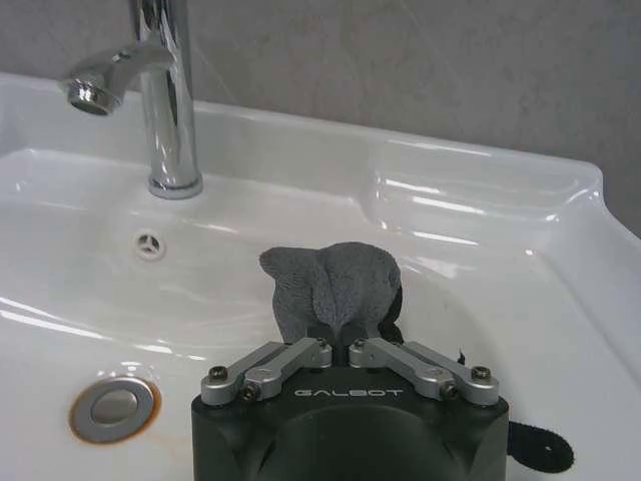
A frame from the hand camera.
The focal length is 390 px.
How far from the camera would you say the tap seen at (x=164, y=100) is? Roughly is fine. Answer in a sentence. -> The distance between the lens and the tap seen at (x=164, y=100) is 30 centimeters.
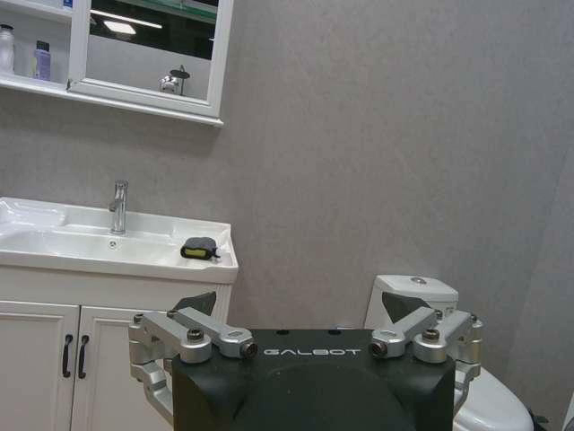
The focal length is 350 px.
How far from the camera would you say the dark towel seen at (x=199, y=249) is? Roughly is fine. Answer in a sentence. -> The distance between the lens and the dark towel seen at (x=199, y=249) is 110 centimeters.
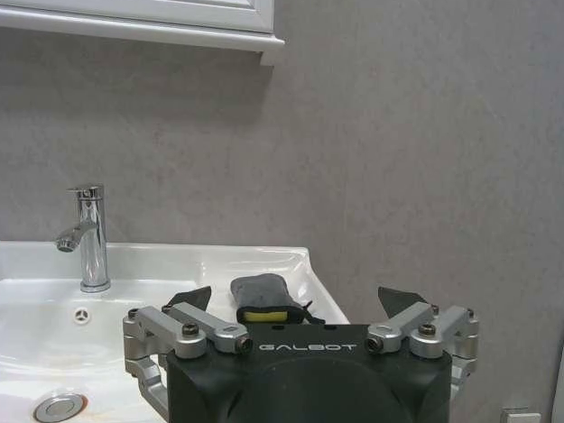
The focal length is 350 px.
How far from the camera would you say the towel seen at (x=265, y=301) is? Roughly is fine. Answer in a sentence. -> The distance between the lens and the towel seen at (x=265, y=301) is 52 centimeters.
